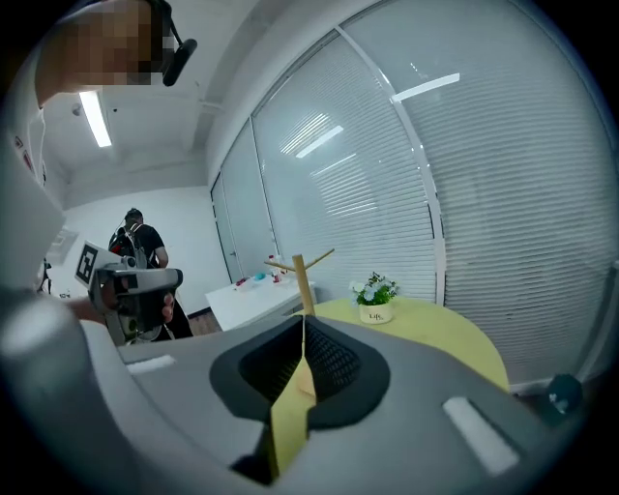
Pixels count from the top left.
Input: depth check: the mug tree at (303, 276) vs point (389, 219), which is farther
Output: It's point (389, 219).
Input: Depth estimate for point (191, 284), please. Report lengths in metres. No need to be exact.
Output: About 2.32 m from the camera.
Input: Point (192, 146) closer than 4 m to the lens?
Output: Yep.
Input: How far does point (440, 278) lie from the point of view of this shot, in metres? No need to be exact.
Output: Somewhere near 0.46 m.
